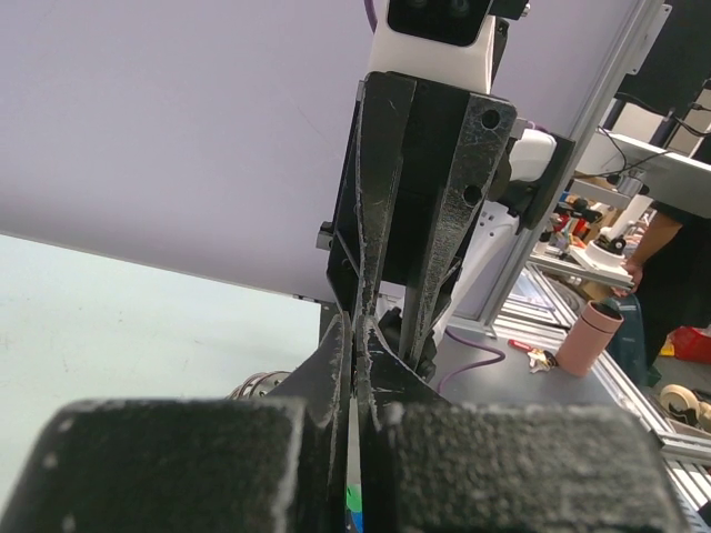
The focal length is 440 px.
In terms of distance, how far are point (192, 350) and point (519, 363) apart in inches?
22.00

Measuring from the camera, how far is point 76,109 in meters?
0.677

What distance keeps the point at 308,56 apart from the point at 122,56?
0.914ft

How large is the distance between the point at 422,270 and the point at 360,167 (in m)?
0.052

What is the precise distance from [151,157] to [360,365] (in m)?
0.740

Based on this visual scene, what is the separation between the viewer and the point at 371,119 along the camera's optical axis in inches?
7.36

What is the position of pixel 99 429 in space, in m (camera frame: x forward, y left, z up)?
(0.033, 0.020, -0.012)

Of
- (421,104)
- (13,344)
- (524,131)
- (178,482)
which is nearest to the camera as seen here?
(178,482)

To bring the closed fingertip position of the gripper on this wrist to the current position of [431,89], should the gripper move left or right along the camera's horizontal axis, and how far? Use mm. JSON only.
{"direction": "right", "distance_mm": 34}

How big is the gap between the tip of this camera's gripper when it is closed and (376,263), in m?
0.033

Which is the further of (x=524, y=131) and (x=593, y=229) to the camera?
(x=593, y=229)

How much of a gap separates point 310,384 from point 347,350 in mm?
24

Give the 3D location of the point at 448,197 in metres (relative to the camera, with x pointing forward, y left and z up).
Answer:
(0.186, -0.038, 0.031)

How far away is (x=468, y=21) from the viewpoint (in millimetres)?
189

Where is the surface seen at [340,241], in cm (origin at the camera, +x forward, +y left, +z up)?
(21.9, 1.0, 1.4)

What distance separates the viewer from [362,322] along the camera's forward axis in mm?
132

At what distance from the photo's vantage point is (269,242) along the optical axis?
802mm

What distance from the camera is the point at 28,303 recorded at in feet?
1.893

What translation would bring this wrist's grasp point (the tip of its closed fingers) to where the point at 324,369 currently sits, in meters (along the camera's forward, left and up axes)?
(-0.055, 0.006, -0.004)

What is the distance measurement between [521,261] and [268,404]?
33.17 inches

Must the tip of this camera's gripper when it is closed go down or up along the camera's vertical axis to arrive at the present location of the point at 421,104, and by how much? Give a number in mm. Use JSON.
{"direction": "up", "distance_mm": 91}

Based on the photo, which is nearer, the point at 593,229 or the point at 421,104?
the point at 421,104

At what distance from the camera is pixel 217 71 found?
66.4 cm

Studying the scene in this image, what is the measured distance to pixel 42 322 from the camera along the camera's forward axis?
0.554 metres

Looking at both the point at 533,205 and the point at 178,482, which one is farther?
the point at 533,205

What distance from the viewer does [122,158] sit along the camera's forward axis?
2.350ft

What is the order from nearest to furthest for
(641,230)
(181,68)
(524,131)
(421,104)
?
1. (421,104)
2. (524,131)
3. (181,68)
4. (641,230)
